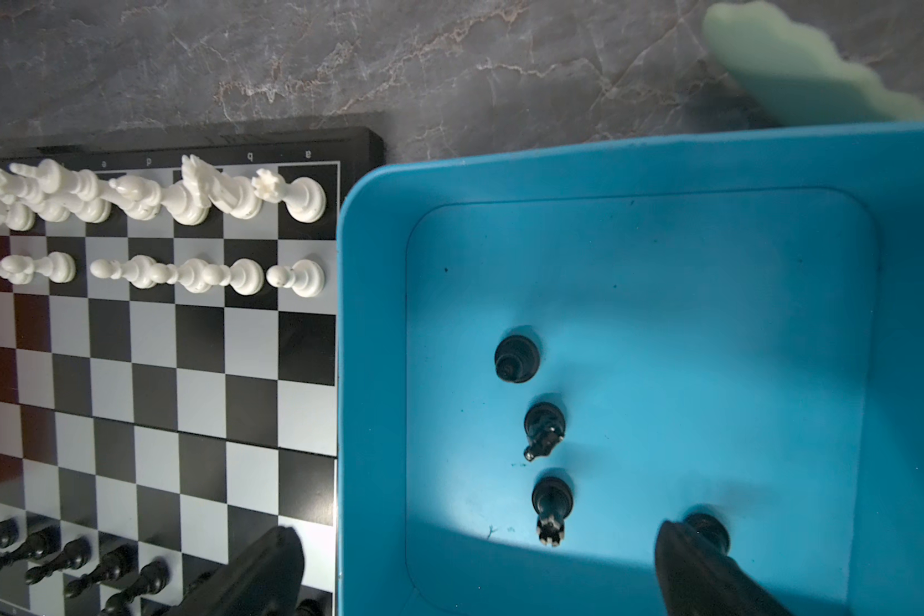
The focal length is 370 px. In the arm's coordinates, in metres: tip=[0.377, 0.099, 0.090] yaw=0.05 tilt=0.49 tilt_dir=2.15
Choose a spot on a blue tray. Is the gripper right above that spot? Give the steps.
Blue tray: at (763, 292)
Going straight down, the gripper lands at: (518, 440)
Gap right in the image ≈ 0.094 m
Gap up in the image ≈ 0.061 m
Image right, in the arm's axes = (cos(yaw), sin(yaw)) = (cos(0.05), sin(0.05)) = (0.999, 0.050)
Image up, in the arm's axes = (-sin(yaw), cos(yaw)) = (-0.050, 0.999)
Move = gap right * image right + gap up * image up = 0.094 * (0.999, 0.050) + 0.061 * (-0.050, 0.999) = (0.091, 0.066) m
Goal = tip + move = (0.377, 0.099) + (0.091, 0.066) = (0.468, 0.165) m
Length of the move = sqrt(0.091^2 + 0.066^2) = 0.112 m
Lined up (within 0.02 m)? 0.112 >= 0.02, so no
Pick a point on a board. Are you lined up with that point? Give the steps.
Board: at (158, 400)
Going straight down, the gripper lands at: (518, 440)
Gap right in the image ≈ -0.192 m
Gap up in the image ≈ 0.011 m
Image right, in the arm's axes = (cos(yaw), sin(yaw)) = (cos(0.05), sin(0.05)) = (0.999, 0.050)
Image up, in the arm's axes = (-sin(yaw), cos(yaw)) = (-0.050, 0.999)
Move = gap right * image right + gap up * image up = -0.192 * (0.999, 0.050) + 0.011 * (-0.050, 0.999) = (-0.192, 0.001) m
Goal = tip + move = (0.377, 0.099) + (-0.192, 0.001) = (0.185, 0.100) m
Length of the move = sqrt((-0.192)^2 + 0.001^2) = 0.192 m
Lined up (within 0.02 m)? 0.192 >= 0.02, so no
